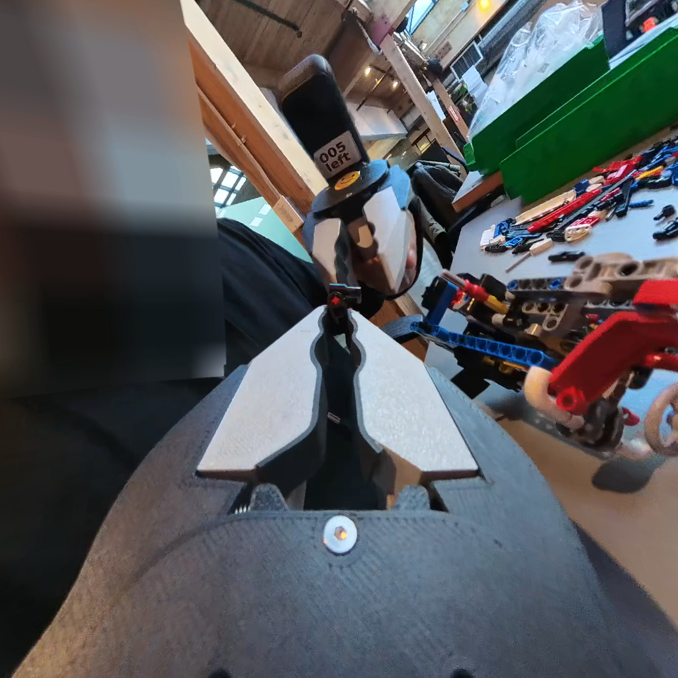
For this photo, is pixel (48, 426) or pixel (559, 157) closer to the camera? Answer in a sentence. Of pixel (48, 426) and pixel (559, 157), the camera is closer to pixel (48, 426).
How far into the scene is pixel (284, 63), counting from the camera? Answer in a sentence. Pixel (284, 63) sits 4009 millimeters from the camera.
which one closer to camera, pixel (290, 501) or pixel (238, 219)? Answer in a sentence. Between pixel (290, 501) and pixel (238, 219), the one more in the foreground is pixel (290, 501).
